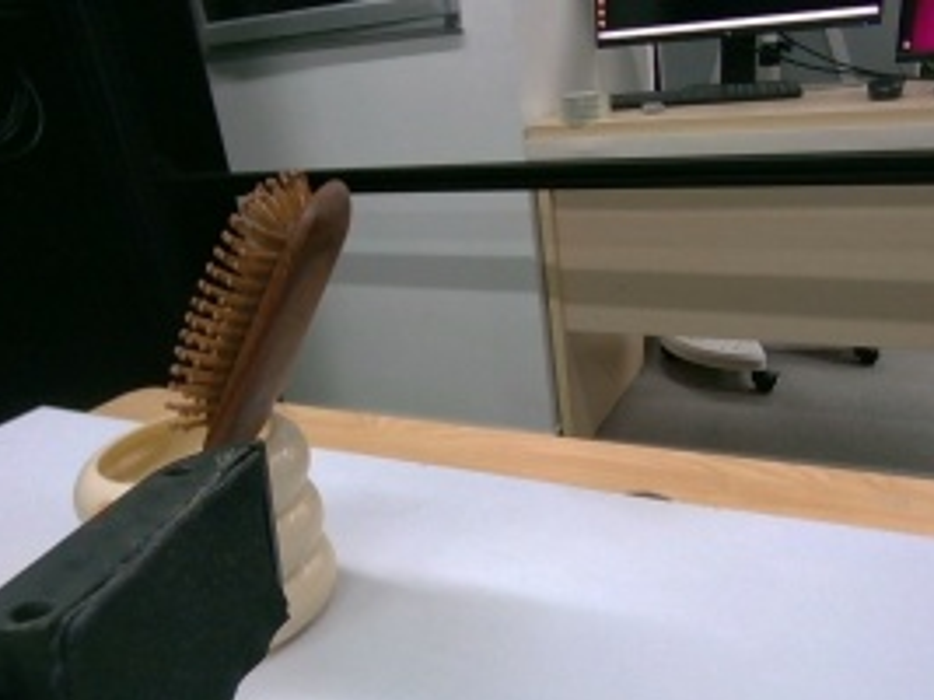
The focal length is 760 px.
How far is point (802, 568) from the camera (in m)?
0.389
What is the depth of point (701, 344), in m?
2.013
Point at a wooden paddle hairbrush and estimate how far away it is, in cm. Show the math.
Pixel: (267, 274)
Edge pixels: (205, 424), (304, 180)
Apparent size = √((304 − 205)² + (424 − 180)²) = 263 px
Real size ≈ 10.9 cm
Distance from the camera = focal length × real size / apparent size = 760 × 10.9 / 263 = 31.5 cm
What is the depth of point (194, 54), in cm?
134.6
